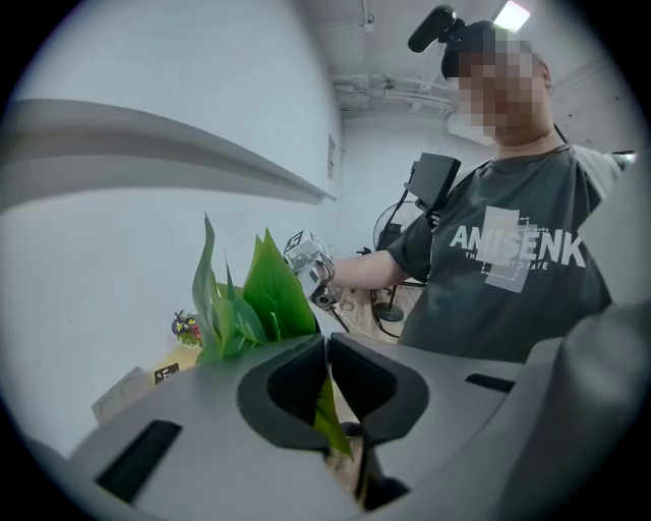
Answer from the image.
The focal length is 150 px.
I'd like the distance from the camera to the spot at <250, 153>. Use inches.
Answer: It's roughly 20.5 inches from the lens.
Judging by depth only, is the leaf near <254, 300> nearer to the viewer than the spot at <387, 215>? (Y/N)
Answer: Y
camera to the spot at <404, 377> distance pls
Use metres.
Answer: I'd say 0.049 metres.
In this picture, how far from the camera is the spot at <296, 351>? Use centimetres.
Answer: Depth: 7.8 centimetres.
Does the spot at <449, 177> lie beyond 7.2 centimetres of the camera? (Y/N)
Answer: Y
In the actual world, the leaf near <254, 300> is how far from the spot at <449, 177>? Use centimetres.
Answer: They're about 26.8 centimetres apart.
